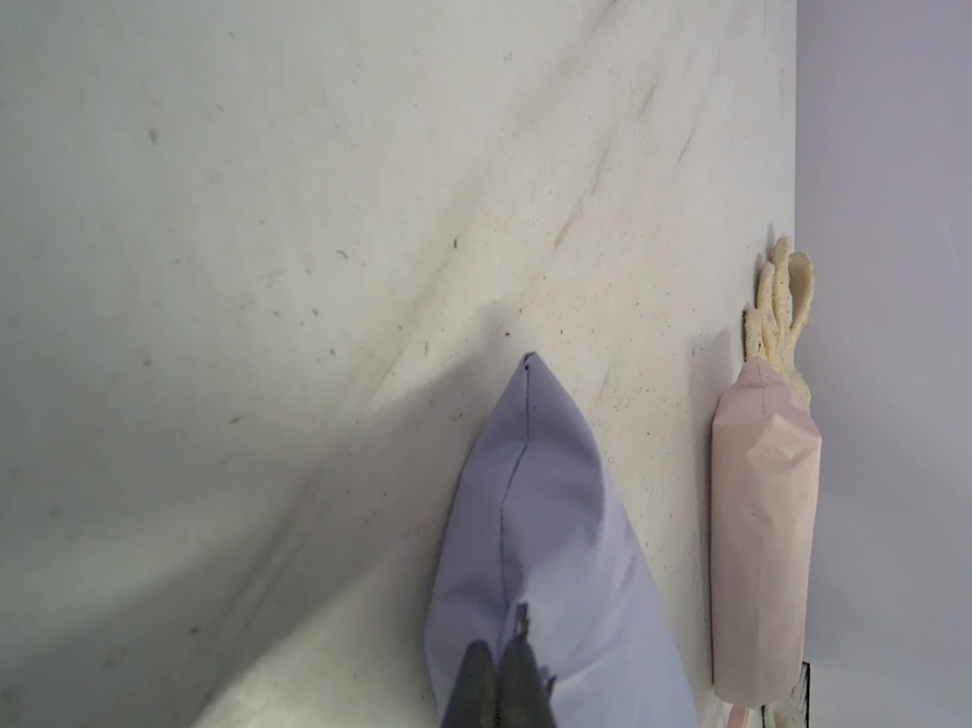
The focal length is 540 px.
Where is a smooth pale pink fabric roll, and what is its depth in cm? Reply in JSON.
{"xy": [764, 463], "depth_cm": 25.1}
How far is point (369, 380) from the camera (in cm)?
10.4
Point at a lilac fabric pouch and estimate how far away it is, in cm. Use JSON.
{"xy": [541, 543], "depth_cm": 11.0}
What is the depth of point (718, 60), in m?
0.265
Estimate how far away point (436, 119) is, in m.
0.113
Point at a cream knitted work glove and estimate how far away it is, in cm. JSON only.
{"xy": [775, 320], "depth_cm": 36.5}
